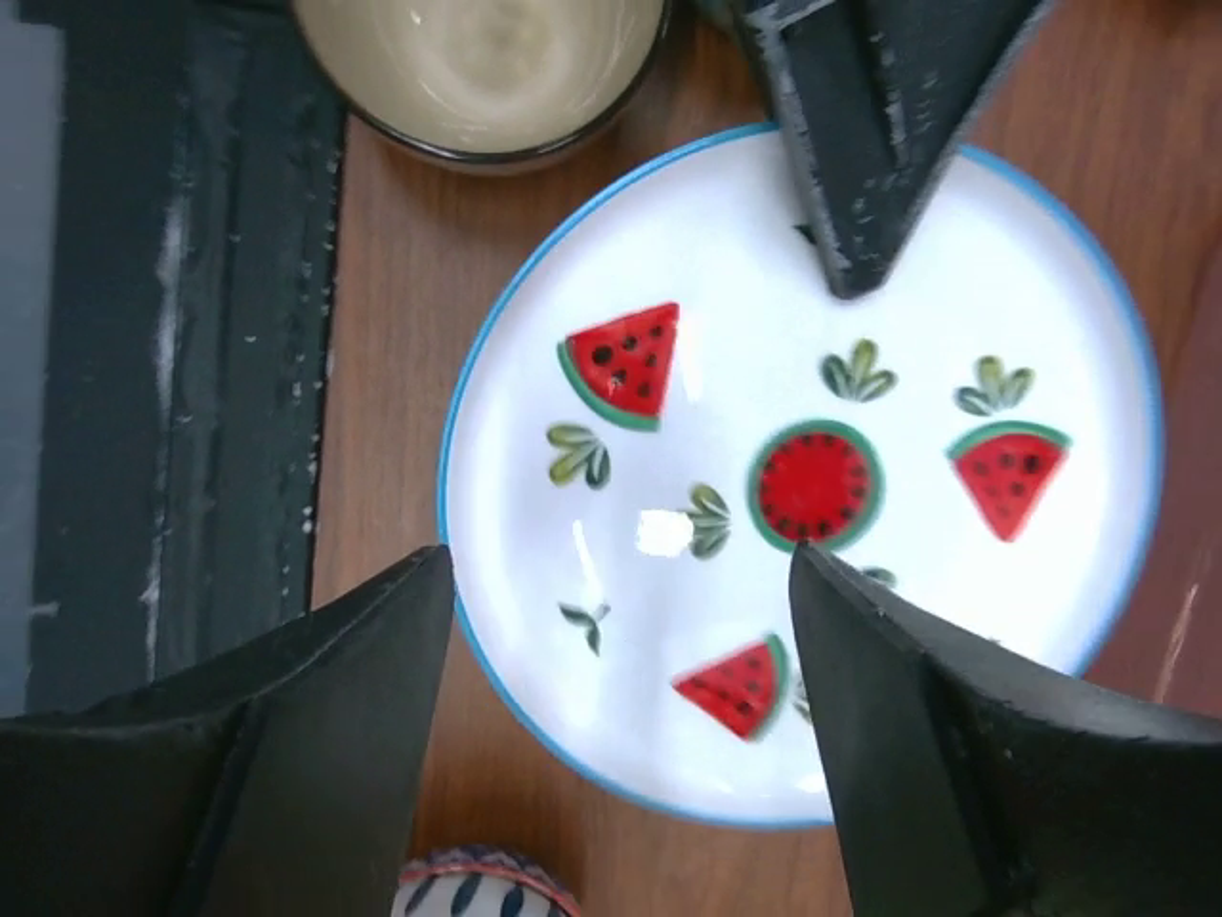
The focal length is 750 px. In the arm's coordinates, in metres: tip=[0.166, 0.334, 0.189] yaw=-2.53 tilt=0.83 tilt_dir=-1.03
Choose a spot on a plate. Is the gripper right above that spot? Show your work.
Plate: pixel (638, 600)
Where the gripper would land: (598, 513)
Offset right in the picture ≈ 0.013 m
Offset up in the picture ≈ -0.028 m
Picture right, in the arm's axes = (cos(yaw), sin(yaw)) = (cos(-2.53), sin(-2.53)) = (-0.819, -0.574)
Picture up, in the arm's axes = (-sin(yaw), cos(yaw)) = (0.574, -0.819)
Move = offset right × picture right + offset up × picture up = 0.013 × (-0.819, -0.574) + (-0.028) × (0.574, -0.819) = (-0.027, 0.015) m
New position = tip + move = (0.166, 0.334) + (-0.027, 0.015) = (0.139, 0.349) m
Distance to move = √((-0.027)² + 0.015²) = 0.031 m
Lined up (within 0.02 m)? 0.031 ≥ 0.02, so no
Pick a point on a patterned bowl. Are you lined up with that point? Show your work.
Patterned bowl: pixel (472, 879)
Where the gripper would land: (598, 513)
Offset right in the picture ≈ -0.045 m
Offset up in the picture ≈ -0.141 m
Picture right, in the arm's axes = (cos(yaw), sin(yaw)) = (cos(-2.53), sin(-2.53)) = (-0.819, -0.574)
Picture up, in the arm's axes = (-sin(yaw), cos(yaw)) = (0.574, -0.819)
Move = offset right × picture right + offset up × picture up = -0.045 × (-0.819, -0.574) + (-0.141) × (0.574, -0.819) = (-0.044, 0.141) m
New position = tip + move = (0.166, 0.334) + (-0.044, 0.141) = (0.122, 0.475) m
Distance to move = √((-0.044)² + 0.141²) = 0.148 m
Lined up (within 0.02 m)? 0.148 ≥ 0.02, so no
